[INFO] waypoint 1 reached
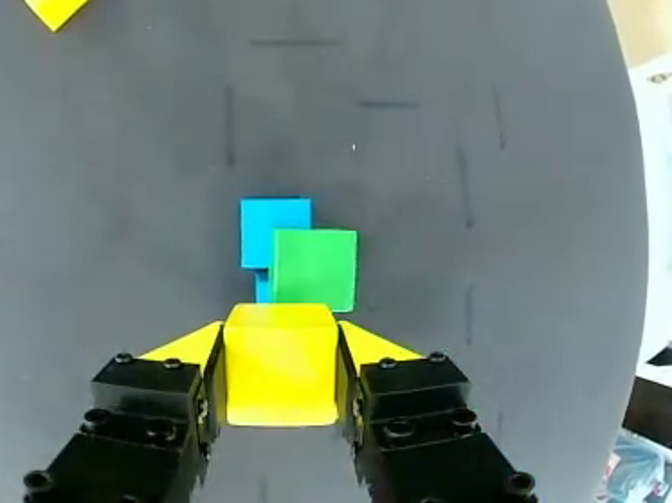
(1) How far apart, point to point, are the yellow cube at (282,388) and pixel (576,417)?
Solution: Approximately 0.277 m.
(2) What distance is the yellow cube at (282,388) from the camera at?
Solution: Approximately 0.104 m.
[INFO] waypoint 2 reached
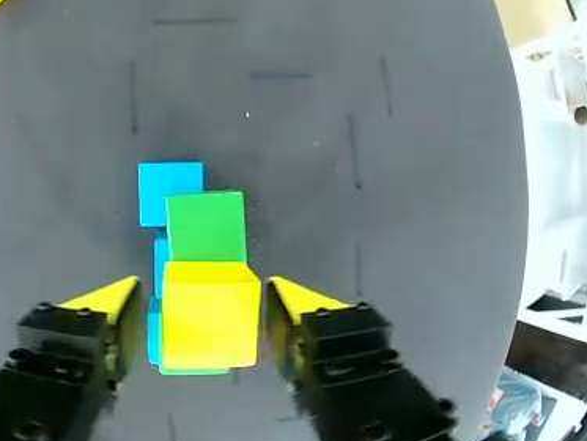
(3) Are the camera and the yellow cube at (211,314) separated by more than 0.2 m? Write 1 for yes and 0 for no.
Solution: 0
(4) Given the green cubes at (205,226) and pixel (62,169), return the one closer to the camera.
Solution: The green cubes at (205,226).
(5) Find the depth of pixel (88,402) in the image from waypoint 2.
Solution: Approximately 0.057 m.
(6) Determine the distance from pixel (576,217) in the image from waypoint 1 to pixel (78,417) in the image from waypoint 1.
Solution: Approximately 0.341 m.
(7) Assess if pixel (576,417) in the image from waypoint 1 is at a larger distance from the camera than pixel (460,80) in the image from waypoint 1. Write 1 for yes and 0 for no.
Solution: 1
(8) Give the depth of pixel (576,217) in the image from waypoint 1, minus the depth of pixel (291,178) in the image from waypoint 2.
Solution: 0.039 m.
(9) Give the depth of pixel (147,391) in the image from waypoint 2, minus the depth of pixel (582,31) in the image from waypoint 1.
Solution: -0.047 m.
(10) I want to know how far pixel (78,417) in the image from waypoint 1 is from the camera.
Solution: Approximately 0.172 m.
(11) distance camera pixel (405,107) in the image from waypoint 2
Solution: Approximately 0.210 m.
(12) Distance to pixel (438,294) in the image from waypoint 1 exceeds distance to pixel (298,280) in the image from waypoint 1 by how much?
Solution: Approximately 0.075 m.
